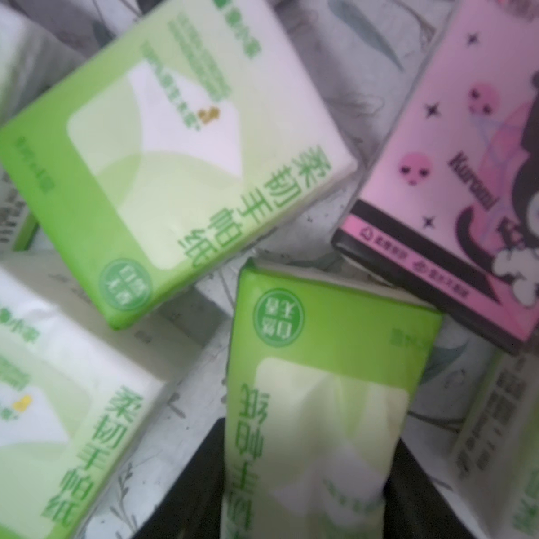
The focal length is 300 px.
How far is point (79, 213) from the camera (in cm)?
7.1
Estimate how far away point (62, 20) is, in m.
0.095
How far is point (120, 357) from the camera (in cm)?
7.4
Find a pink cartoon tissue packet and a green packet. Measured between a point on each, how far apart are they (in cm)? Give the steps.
Pink cartoon tissue packet: at (470, 219), depth ≈ 7.1 cm
Green packet: at (332, 341), depth ≈ 6.7 cm
Offset in the image plane ≈ 4.2 cm
Depth offset = 7.1 - 6.7 = 0.4 cm
Total distance = sqrt(offset in the image plane^2 + depth offset^2) = sqrt(4.2^2 + 0.4^2) = 4.2 cm
